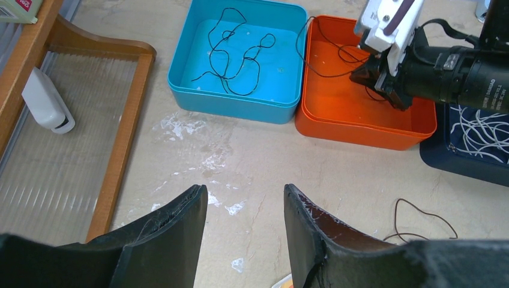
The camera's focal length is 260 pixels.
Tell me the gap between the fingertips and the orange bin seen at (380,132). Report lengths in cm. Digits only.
26
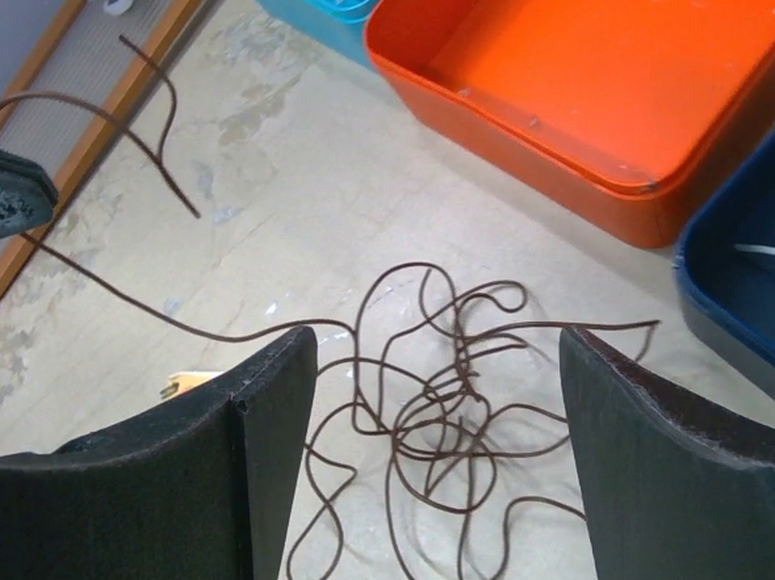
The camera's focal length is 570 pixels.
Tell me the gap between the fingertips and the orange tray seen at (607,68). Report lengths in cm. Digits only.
21
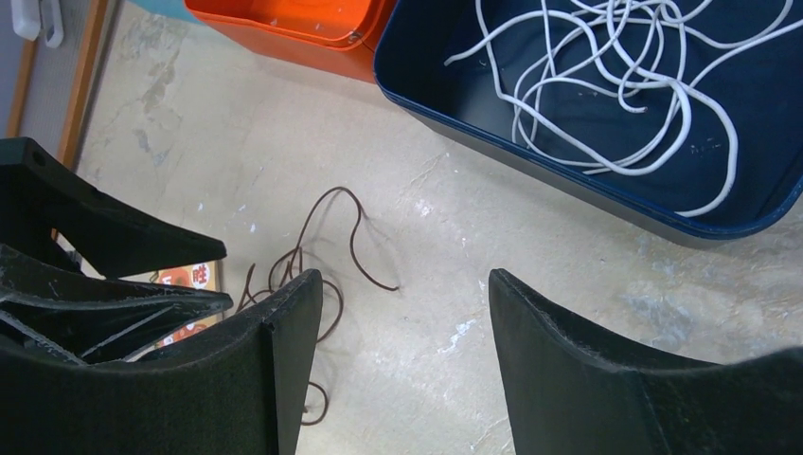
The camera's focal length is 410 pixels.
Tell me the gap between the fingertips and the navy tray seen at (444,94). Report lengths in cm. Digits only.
14
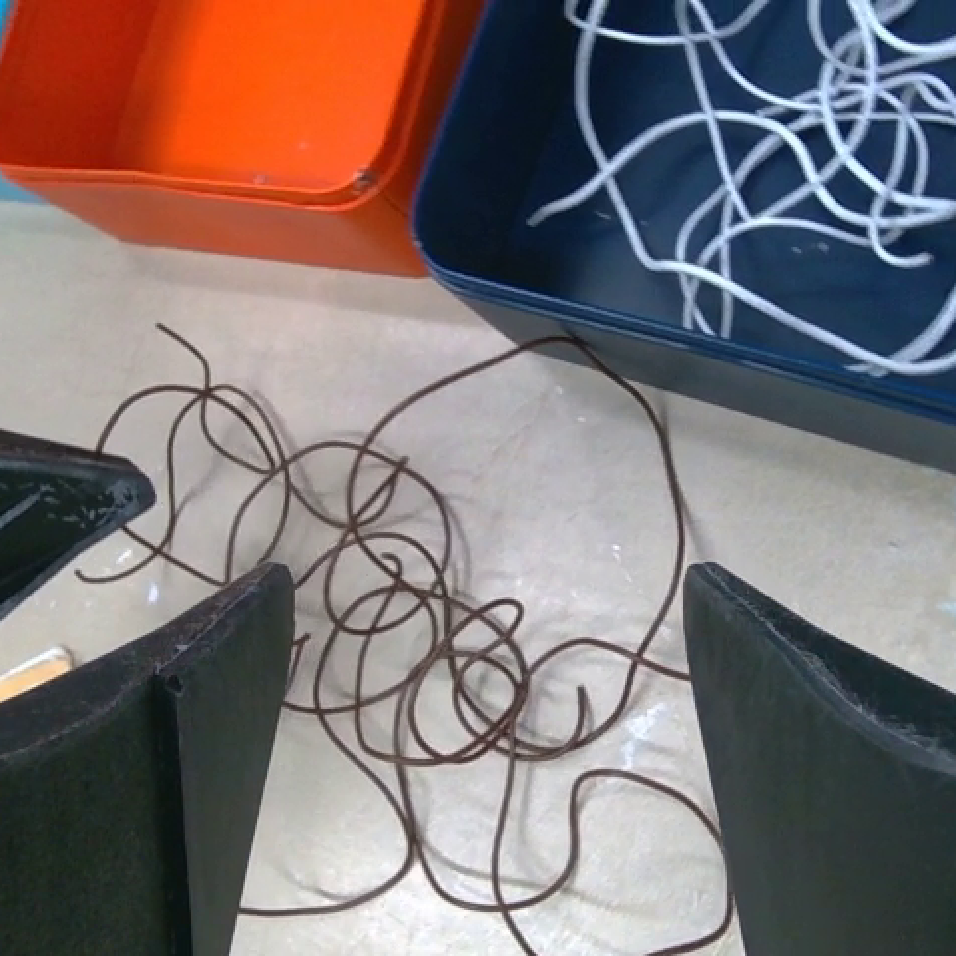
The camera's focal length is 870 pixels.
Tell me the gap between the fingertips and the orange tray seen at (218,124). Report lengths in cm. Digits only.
28
